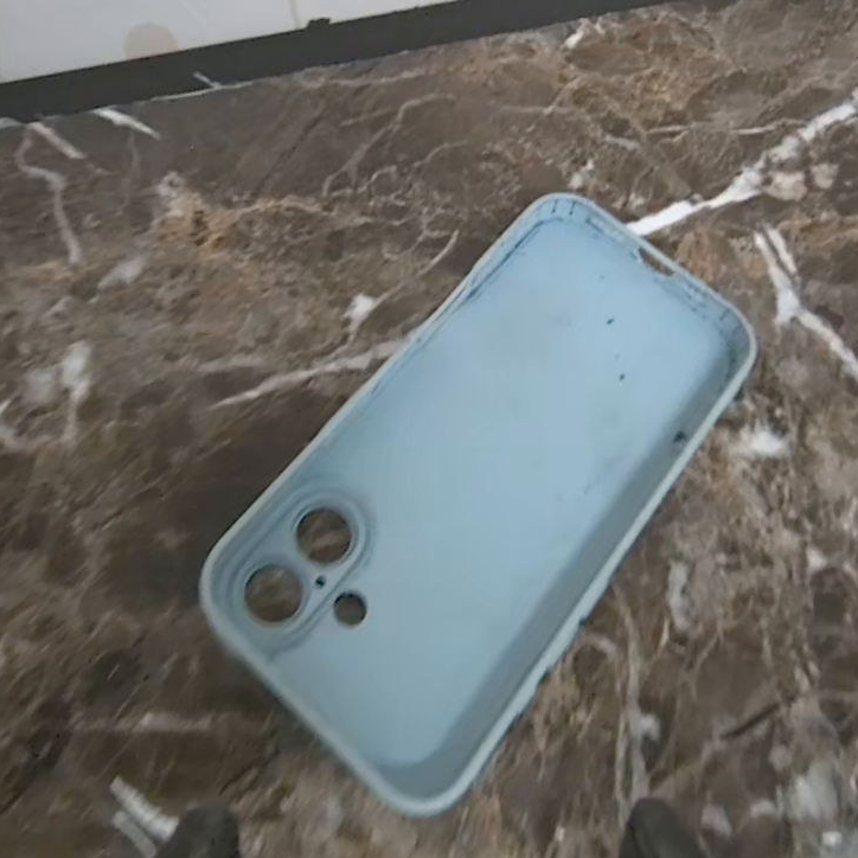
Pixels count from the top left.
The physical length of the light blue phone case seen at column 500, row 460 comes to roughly 15.1 centimeters.
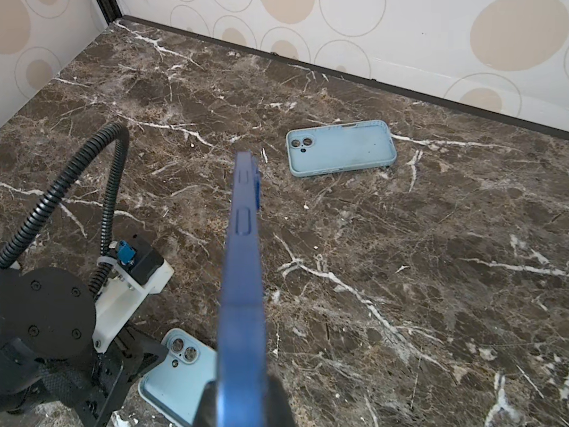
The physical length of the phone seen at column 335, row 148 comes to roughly 15.0 centimeters.
